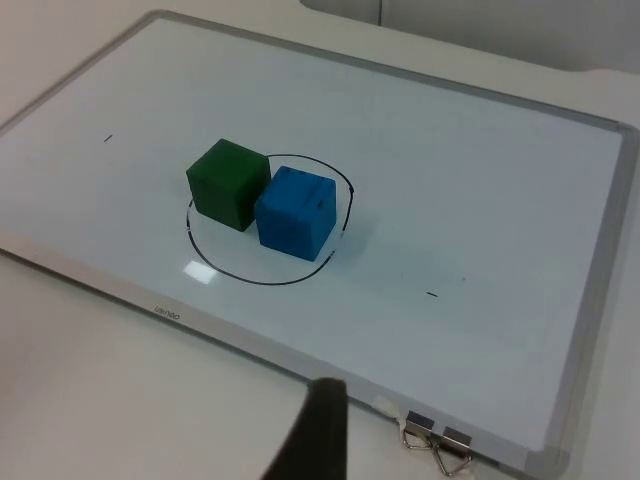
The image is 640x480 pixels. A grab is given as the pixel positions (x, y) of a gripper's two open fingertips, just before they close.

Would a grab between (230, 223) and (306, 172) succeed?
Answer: No

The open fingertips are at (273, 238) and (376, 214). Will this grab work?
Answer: No

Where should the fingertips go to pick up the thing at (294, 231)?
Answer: [[247, 215], [338, 237]]

